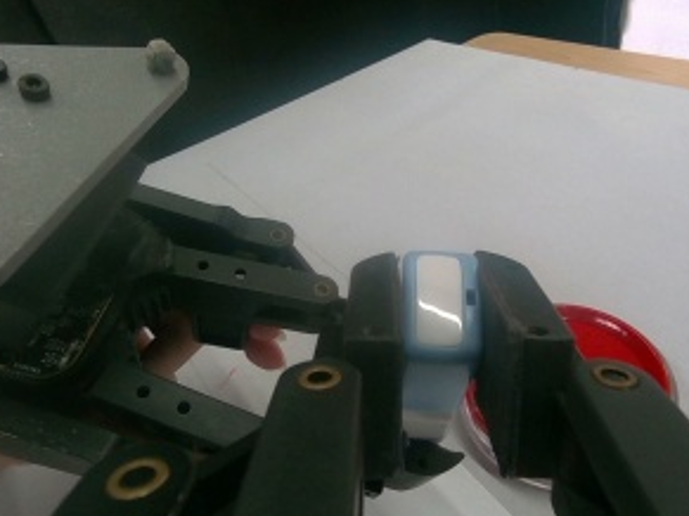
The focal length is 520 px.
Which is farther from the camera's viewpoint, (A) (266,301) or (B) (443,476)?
(B) (443,476)

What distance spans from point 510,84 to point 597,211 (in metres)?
0.20

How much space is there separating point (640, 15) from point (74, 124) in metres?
1.81

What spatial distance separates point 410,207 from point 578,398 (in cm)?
27.0

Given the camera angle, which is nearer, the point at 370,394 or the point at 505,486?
the point at 370,394

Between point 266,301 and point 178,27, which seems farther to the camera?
point 178,27

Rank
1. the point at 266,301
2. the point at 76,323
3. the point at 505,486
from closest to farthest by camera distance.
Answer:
the point at 76,323, the point at 266,301, the point at 505,486

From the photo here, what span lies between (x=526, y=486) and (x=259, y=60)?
1.11 meters

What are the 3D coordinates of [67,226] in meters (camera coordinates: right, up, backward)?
(-0.051, 0.006, -0.100)

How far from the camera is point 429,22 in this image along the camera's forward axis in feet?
4.12

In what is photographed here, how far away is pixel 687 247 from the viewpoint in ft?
0.79

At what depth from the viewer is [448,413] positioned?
9.9 centimetres

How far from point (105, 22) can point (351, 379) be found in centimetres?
110.1

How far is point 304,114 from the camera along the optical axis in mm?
483

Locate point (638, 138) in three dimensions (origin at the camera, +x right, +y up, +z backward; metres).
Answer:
(0.196, 0.080, -0.327)

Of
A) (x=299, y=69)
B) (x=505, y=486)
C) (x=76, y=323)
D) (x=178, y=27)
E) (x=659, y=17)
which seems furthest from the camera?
(x=659, y=17)

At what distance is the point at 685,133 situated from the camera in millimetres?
319

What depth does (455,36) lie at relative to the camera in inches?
51.29

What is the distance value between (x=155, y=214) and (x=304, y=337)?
130 millimetres

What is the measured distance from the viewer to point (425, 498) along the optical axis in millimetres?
182

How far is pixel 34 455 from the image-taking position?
0.382 feet

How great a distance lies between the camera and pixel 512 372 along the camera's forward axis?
72 mm

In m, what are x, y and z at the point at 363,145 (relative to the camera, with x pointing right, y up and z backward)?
(0.016, 0.089, -0.411)
